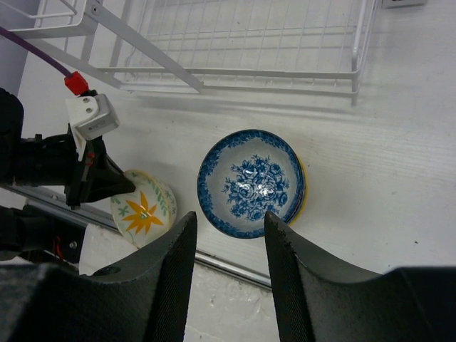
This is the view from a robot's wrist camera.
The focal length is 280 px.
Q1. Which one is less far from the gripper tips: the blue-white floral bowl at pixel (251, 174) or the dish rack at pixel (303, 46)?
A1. The blue-white floral bowl

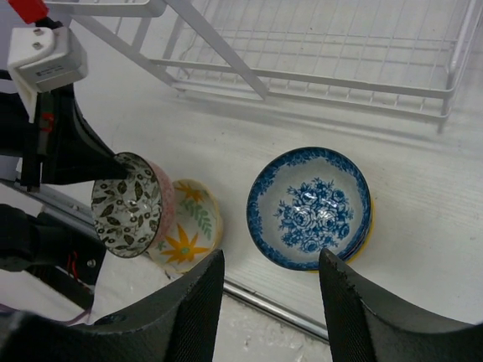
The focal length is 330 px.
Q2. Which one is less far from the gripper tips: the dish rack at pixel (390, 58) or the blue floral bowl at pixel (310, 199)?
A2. The blue floral bowl

